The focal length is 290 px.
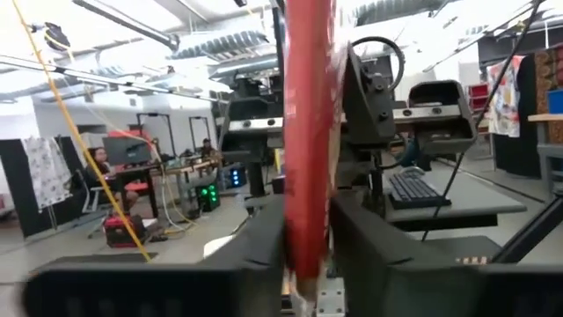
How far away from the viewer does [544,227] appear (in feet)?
1.353

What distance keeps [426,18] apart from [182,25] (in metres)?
3.992

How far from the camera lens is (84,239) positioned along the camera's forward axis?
3.968 metres

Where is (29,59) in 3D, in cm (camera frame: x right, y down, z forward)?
(-365.3, -146.2, 405.0)

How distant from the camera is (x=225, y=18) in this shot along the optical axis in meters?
4.292

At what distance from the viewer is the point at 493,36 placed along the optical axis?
4832mm

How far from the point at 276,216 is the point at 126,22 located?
14.471 ft

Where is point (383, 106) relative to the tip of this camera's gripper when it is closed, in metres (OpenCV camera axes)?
(0.057, -0.056, 0.083)

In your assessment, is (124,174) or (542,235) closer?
(542,235)

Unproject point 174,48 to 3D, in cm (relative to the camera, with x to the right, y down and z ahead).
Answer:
(-171.7, -176.6, 445.5)

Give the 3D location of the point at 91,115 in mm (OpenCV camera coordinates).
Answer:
(-3438, -815, 5058)

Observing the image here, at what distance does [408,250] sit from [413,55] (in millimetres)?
5780

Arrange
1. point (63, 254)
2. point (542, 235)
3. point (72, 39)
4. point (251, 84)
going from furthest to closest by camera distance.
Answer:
point (72, 39) > point (63, 254) > point (251, 84) > point (542, 235)

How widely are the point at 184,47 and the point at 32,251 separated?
352.6 centimetres

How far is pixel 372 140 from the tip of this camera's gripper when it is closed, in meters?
0.098

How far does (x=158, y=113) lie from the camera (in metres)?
5.204

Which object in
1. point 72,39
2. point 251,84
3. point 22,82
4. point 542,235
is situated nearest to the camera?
point 542,235

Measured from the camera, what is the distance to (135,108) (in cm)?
516.6

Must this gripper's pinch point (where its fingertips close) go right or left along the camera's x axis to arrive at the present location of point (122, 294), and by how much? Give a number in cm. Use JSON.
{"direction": "left", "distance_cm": 3.0}

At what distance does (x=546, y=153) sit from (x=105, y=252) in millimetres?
4858

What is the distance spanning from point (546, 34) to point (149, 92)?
262.30 inches

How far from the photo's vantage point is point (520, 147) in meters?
3.706

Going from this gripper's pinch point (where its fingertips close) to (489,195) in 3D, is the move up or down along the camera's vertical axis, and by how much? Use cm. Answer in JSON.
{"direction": "down", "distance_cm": 8.1}

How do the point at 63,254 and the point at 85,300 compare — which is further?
the point at 63,254

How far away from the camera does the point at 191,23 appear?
168.59 inches

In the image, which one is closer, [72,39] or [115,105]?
[72,39]

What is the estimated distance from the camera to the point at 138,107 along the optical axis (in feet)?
16.976
